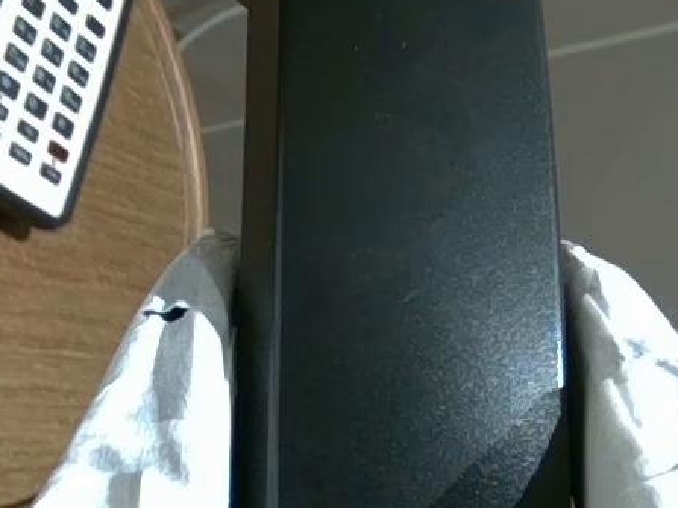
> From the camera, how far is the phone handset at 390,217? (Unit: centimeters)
About 10.3 centimeters.
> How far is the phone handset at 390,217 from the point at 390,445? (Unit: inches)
About 0.9 inches.
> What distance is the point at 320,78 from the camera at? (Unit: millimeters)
About 109 millimeters.
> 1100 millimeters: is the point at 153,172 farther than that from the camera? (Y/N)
N.
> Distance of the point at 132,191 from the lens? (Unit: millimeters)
About 633 millimeters.
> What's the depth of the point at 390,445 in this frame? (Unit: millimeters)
About 93 millimeters.
